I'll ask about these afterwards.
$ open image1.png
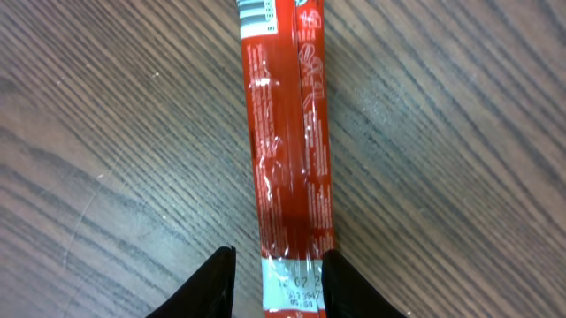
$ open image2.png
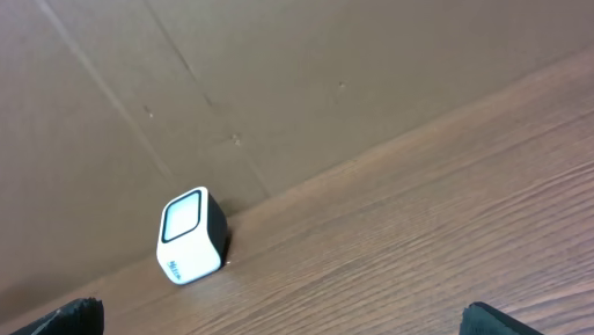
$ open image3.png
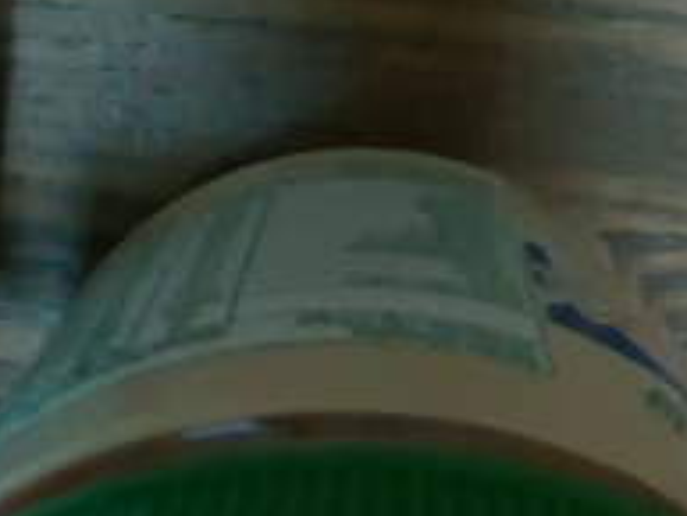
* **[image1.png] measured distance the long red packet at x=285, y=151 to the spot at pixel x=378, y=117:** 3.9 centimeters
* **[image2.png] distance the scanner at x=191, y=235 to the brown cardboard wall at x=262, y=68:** 27.0 centimeters
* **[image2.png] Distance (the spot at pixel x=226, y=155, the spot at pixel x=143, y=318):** 28.1 centimeters
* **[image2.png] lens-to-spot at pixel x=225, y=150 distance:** 63.3 centimeters
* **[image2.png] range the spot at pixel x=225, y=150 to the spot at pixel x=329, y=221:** 23.6 centimeters
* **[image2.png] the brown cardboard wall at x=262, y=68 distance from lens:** 57.7 centimeters
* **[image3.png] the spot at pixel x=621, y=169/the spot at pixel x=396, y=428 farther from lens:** the spot at pixel x=621, y=169
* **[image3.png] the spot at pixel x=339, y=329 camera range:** 7.6 centimeters
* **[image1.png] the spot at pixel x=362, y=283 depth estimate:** 6.8 centimeters
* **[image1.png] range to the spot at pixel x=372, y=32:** 10.4 centimeters
